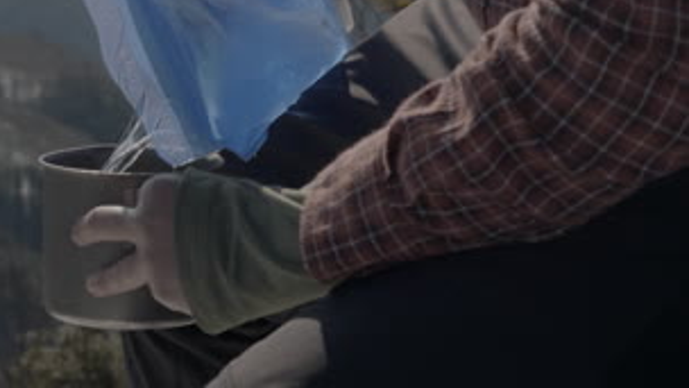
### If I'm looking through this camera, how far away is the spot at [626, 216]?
1.22 metres.

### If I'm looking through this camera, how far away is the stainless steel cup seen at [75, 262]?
1.41 metres.

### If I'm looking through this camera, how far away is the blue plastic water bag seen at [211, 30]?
1.58 metres.

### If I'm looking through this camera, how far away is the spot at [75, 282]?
1.42 metres.

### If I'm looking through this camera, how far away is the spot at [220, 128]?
1.54 metres.

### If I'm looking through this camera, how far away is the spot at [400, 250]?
1.23 metres.

